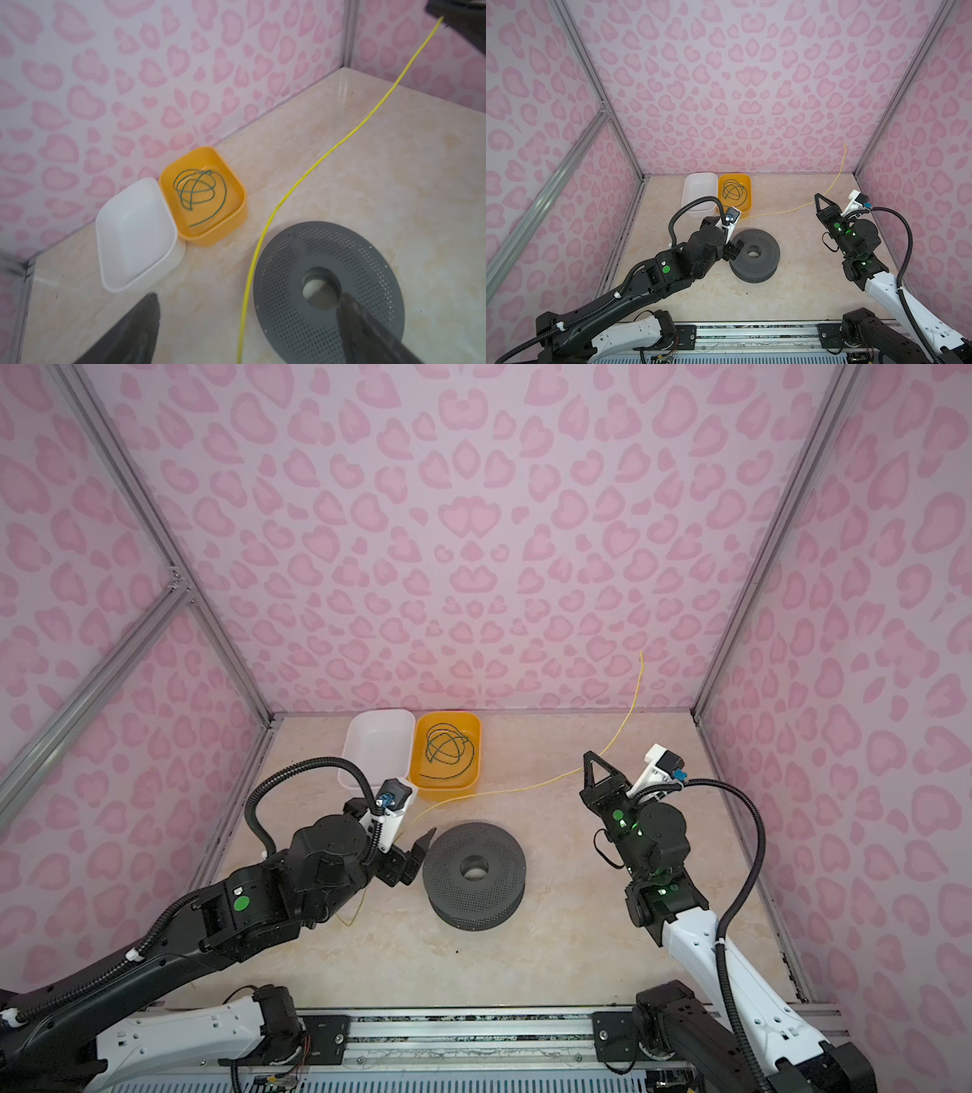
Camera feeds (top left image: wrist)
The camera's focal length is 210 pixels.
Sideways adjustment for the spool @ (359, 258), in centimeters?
Close to 17 centimeters right.
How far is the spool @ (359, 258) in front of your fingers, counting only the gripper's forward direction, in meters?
Roughly 0.17 meters.
